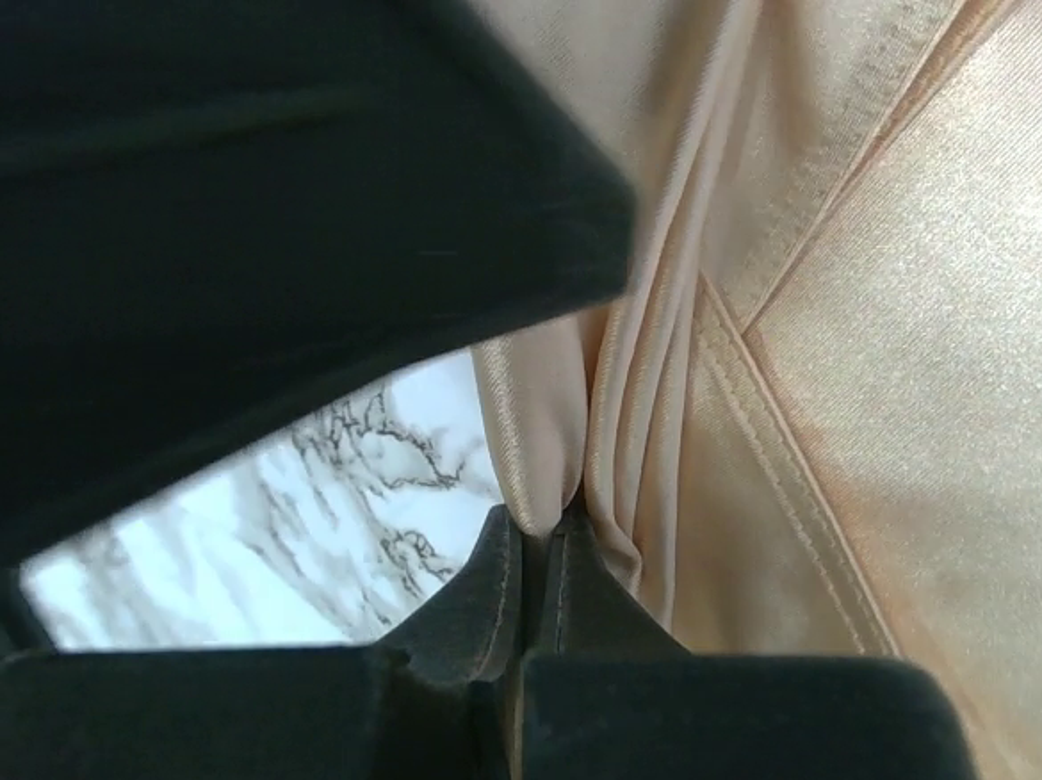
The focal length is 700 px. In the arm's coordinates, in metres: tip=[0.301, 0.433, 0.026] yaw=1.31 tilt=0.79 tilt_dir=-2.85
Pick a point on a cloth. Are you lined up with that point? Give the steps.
Cloth: at (845, 431)
Where the gripper would land, going straight down: (566, 511)
Gap right in the picture ≈ 0.058 m
Gap up in the picture ≈ 0.024 m
Picture right, in the arm's axes = (cos(yaw), sin(yaw)) = (cos(1.31), sin(1.31)) = (0.258, 0.966)
Picture up, in the arm's axes = (-sin(yaw), cos(yaw)) = (-0.966, 0.258)
Move = gap right × picture right + gap up × picture up = 0.058 × (0.258, 0.966) + 0.024 × (-0.966, 0.258) = (-0.008, 0.062) m
Target = tip + move = (0.301, 0.433) + (-0.008, 0.062) = (0.293, 0.495) m
Distance to move = √((-0.008)² + 0.062²) = 0.063 m
Lined up (within 0.02 m)? 0.063 ≥ 0.02, so no
